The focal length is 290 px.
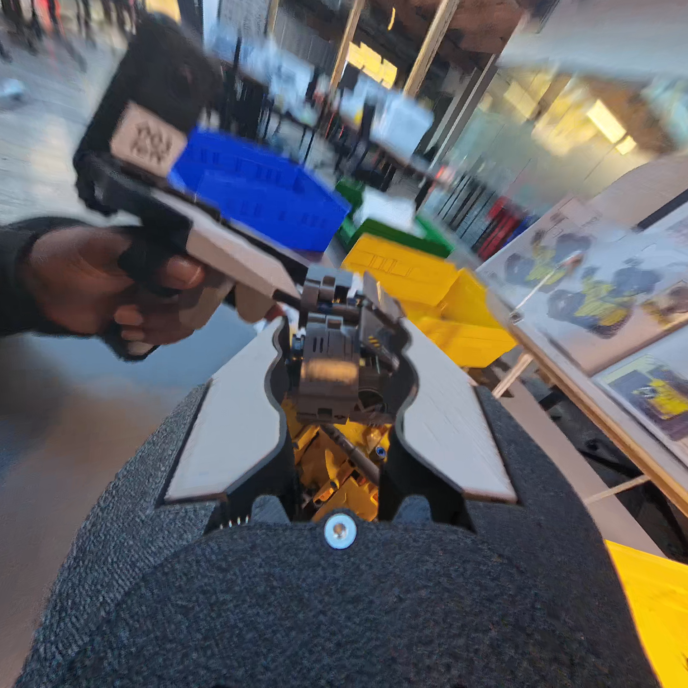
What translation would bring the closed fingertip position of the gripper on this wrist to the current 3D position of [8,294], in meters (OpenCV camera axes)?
(-0.199, -0.015, 0.018)

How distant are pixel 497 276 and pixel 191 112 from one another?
1.128ft

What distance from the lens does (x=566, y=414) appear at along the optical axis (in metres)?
2.13

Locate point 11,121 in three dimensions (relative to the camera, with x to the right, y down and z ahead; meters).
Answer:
(-2.028, -1.358, 1.760)

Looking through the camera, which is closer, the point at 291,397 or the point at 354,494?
the point at 291,397

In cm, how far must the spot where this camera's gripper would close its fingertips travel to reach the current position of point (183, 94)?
17.3

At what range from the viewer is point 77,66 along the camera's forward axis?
9.764ft

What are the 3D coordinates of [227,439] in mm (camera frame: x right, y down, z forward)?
(-29, 24, 72)

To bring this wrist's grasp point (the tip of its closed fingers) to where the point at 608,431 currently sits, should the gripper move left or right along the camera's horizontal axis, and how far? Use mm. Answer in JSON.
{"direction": "right", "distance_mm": 231}

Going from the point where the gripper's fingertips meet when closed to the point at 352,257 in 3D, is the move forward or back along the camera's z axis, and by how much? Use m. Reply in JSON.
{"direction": "forward", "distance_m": 0.354}

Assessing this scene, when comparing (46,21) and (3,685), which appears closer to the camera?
(3,685)

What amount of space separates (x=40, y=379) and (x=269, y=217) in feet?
1.24

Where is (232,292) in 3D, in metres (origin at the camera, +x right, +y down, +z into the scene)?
(-0.082, -0.038, 0.213)

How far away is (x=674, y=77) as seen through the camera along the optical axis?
9.536ft

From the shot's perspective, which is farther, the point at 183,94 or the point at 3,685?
the point at 183,94

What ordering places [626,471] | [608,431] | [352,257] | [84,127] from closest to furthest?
1. [608,431]
2. [352,257]
3. [626,471]
4. [84,127]

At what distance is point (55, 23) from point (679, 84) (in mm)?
7060

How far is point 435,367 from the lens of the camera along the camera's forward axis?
0.10m

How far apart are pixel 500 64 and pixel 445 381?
702.0 cm

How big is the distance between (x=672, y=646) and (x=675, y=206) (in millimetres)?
435

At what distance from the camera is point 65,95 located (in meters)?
2.33

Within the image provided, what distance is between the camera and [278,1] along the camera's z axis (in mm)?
4566

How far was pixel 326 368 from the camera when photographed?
11.5cm

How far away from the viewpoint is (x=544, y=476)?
0.213ft

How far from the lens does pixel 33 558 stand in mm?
160

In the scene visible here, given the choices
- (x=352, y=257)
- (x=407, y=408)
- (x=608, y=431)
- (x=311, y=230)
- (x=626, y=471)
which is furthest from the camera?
(x=626, y=471)

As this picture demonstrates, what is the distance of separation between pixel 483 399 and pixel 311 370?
2.43 inches
